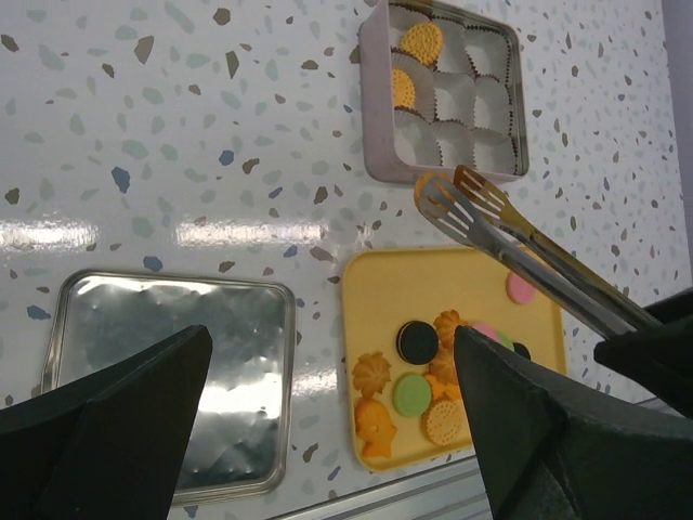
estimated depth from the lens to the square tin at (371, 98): 428 mm
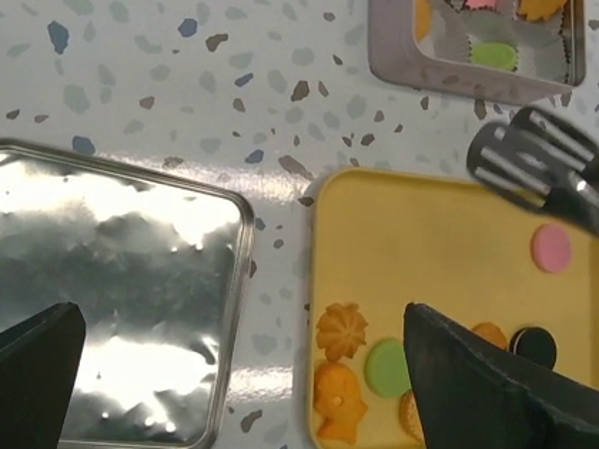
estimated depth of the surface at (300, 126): 425 mm
